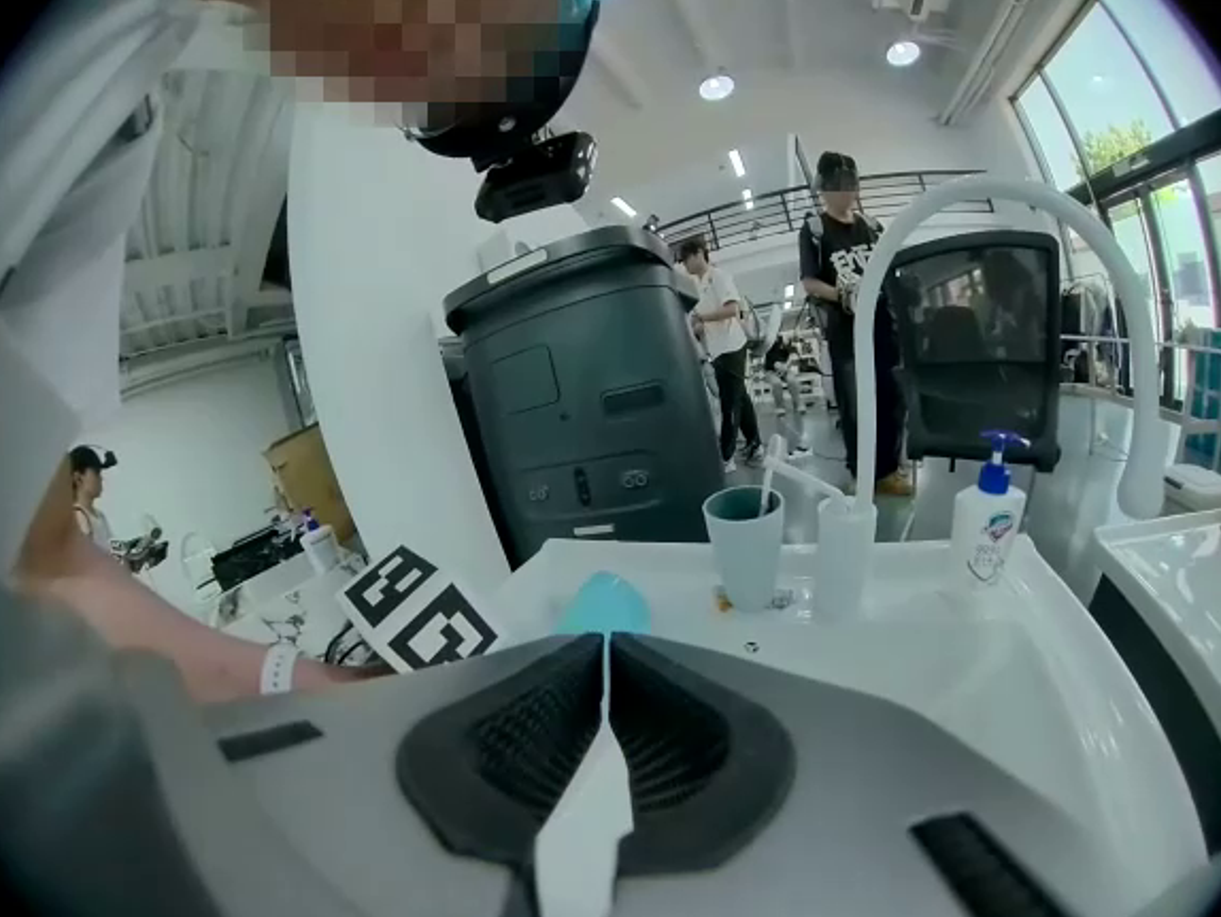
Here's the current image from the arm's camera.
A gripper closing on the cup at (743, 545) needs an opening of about 7 cm.
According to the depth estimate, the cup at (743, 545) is 29 cm from the camera.
